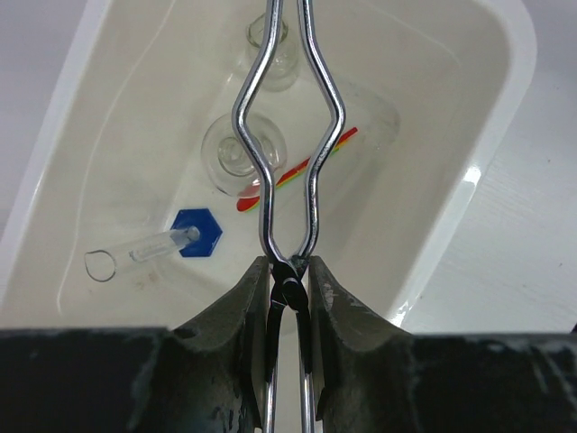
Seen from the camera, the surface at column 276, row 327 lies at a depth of 127 mm.
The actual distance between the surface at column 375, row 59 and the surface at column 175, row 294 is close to 309 mm.
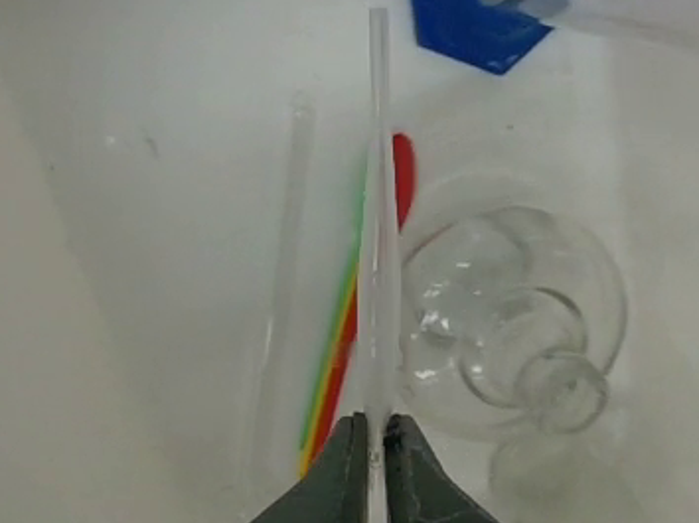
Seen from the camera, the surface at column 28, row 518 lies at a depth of 280 mm.
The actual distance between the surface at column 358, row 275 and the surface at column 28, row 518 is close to 151 mm.
